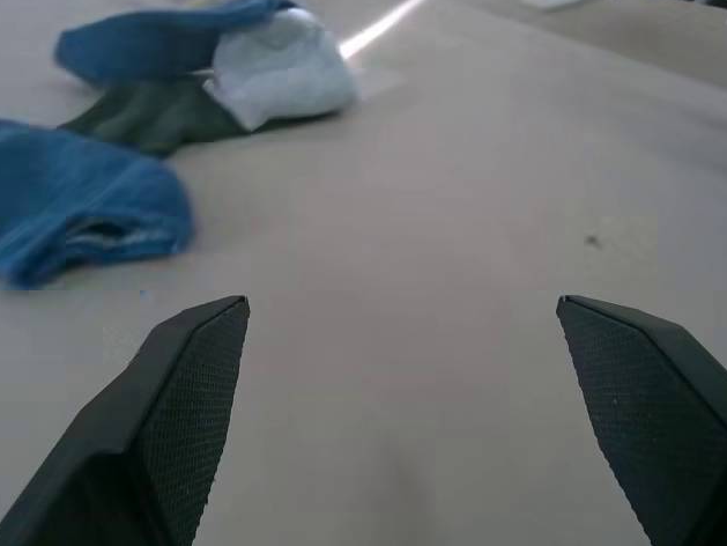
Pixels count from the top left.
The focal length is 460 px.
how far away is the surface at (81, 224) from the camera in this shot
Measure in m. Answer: about 0.180 m
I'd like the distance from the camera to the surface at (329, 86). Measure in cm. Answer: about 27.2 cm
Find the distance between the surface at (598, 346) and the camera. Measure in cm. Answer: about 8.8 cm
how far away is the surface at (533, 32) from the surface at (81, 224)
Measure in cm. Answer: about 45.1 cm
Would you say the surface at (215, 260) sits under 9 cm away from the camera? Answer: nope
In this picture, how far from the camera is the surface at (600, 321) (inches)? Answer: about 3.4 in
